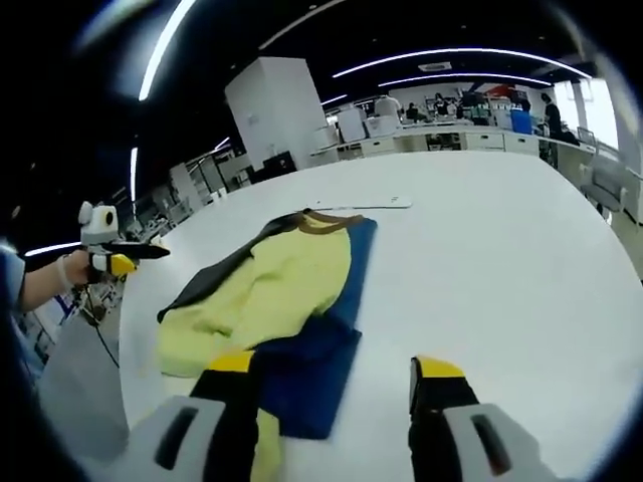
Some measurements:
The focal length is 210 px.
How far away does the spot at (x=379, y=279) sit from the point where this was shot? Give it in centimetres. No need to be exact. 24
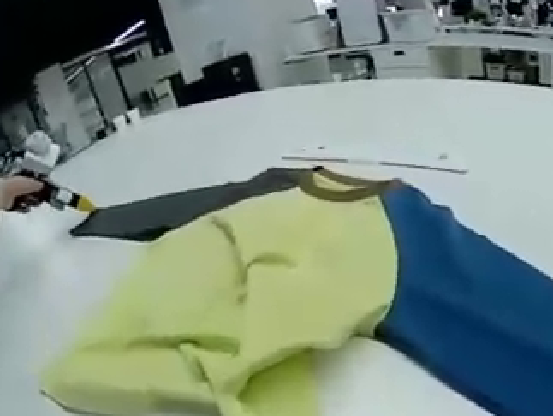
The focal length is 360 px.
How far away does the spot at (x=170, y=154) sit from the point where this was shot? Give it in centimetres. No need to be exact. 86
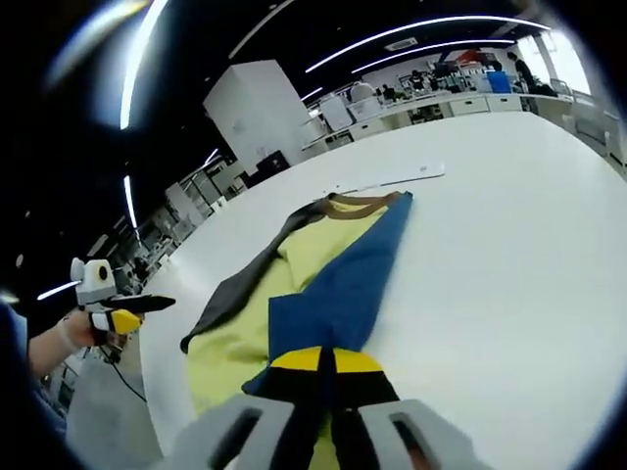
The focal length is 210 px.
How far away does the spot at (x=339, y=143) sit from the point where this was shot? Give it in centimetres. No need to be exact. 280
